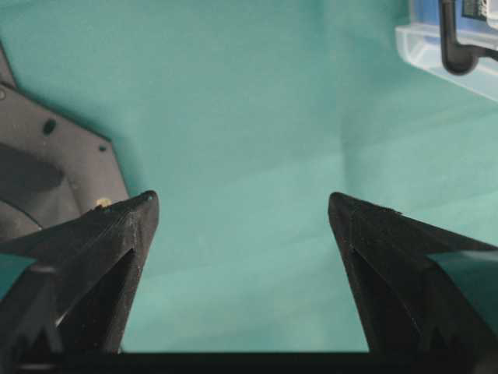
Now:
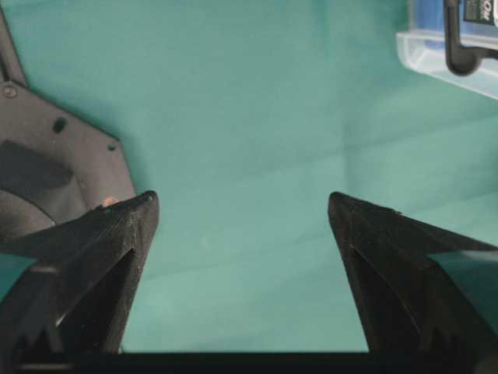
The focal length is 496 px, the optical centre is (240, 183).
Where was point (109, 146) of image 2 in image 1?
[100, 147]
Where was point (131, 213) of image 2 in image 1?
on the gripper
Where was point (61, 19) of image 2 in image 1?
[49, 20]
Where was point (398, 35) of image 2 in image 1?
[397, 29]
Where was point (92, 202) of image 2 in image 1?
[85, 203]
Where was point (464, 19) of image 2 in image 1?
[463, 15]
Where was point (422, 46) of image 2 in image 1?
[421, 41]
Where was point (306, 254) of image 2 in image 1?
[304, 253]
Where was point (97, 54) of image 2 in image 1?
[87, 55]
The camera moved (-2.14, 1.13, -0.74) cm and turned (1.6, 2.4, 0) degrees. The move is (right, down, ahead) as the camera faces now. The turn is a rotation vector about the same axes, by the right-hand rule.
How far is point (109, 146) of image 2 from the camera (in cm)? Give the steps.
In image 1: (100, 147)
Lens distortion: small
Without the rotation = (100, 147) rotated by (-1.6, -2.4, 0) degrees = (78, 161)
Shift in x = 78 - 109 = -31 px
Pixels from centre = 78 - 240 = -162 px
Depth = (focal length × move right - pixels from centre × move ahead) / shift = (496 × (-2.14) - (-162) × (-0.74)) / (-31) = (-1061.44 - 119.88) / (-31) = -1181.32 / (-31) = 38.1 cm
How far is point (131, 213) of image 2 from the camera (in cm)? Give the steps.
In image 1: it moves with the camera, so can't triangulate
Estimated depth ≈ 13.7 cm
